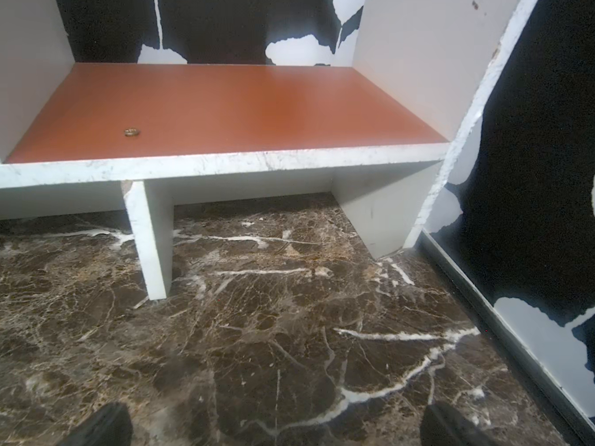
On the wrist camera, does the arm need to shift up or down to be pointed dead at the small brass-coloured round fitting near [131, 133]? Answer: up
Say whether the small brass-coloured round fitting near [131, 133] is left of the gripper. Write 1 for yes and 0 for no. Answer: 1
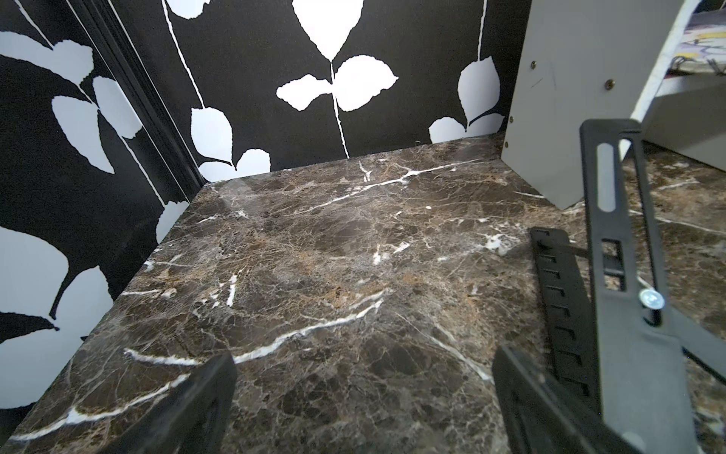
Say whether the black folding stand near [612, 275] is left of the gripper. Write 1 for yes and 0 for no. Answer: 0
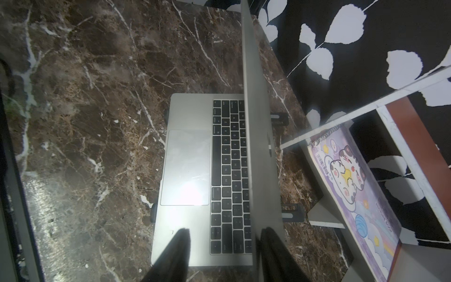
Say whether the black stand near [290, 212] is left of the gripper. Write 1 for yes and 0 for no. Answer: 0
